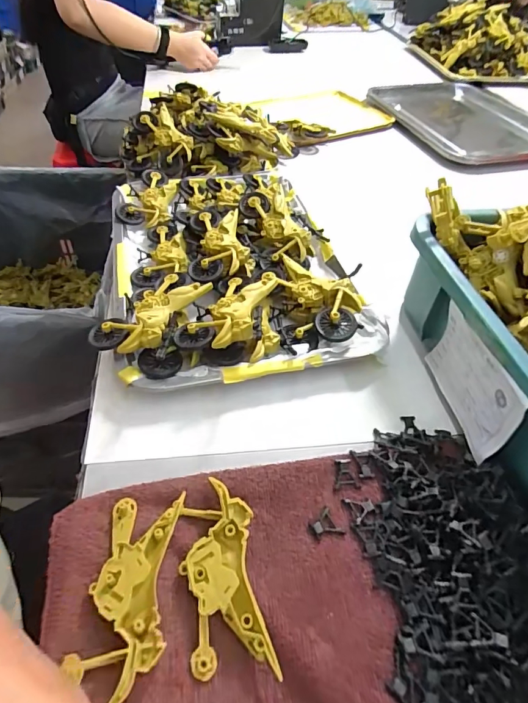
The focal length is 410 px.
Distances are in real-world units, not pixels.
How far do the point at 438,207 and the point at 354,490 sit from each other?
0.26 m

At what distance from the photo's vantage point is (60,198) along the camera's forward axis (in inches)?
31.94

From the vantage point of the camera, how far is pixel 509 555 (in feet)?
0.97

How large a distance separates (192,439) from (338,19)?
4.895 ft

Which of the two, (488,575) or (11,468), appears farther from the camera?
(11,468)

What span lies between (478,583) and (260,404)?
0.18m

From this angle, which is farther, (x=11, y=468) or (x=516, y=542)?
(x=11, y=468)

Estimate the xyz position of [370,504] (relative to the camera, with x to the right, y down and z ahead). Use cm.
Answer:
(7.3, 10.5, 32.9)

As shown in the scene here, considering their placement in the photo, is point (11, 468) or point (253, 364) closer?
point (253, 364)

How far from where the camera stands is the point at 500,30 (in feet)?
2.95

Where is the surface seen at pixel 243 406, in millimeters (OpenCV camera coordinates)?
(-21, 44, 374)

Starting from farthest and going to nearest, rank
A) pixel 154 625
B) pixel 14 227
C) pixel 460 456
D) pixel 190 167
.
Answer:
pixel 14 227, pixel 190 167, pixel 460 456, pixel 154 625

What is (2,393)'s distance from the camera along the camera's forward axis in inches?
23.43

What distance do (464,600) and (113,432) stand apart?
0.26 m

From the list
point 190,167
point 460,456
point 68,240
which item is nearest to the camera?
point 460,456

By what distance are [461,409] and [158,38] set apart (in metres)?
1.00

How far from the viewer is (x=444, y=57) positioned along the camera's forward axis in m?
0.98

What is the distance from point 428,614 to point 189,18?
5.470ft

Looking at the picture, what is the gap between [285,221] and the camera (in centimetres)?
46.7

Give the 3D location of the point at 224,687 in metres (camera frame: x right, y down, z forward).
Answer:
(-0.025, 0.180, 0.262)

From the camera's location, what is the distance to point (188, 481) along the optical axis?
1.051ft

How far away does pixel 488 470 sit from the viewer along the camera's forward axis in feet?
1.11

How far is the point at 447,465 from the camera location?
0.35 metres
